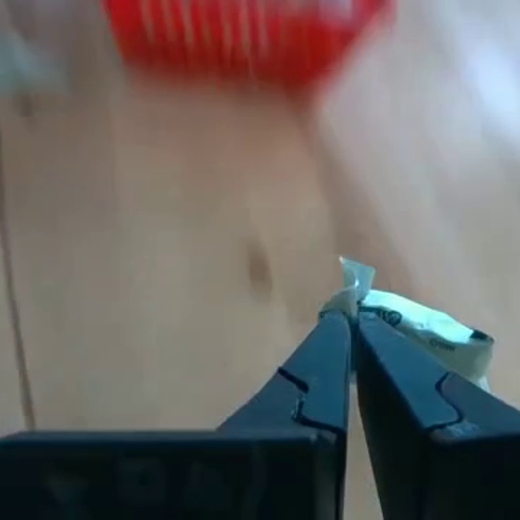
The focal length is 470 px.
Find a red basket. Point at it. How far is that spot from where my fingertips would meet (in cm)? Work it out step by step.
Where the fingertips would meet: at (363, 338), depth ≈ 10.9 cm
Red basket: at (272, 42), depth ≈ 18.5 cm
Ahead = object depth - fingertip depth = 18.5 - 10.9 = 7.6 cm
Right of the fingertips ≈ -2.8 cm
Down from the fingertips ≈ -10.3 cm
Distance = sqrt(ahead^2 + right^2 + down^2) = sqrt(7.6^2 + (-2.8)^2 + (-10.3)^2) = 13.1 cm
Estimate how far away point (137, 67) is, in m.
0.198
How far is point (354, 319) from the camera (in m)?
0.103
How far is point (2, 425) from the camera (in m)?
0.138
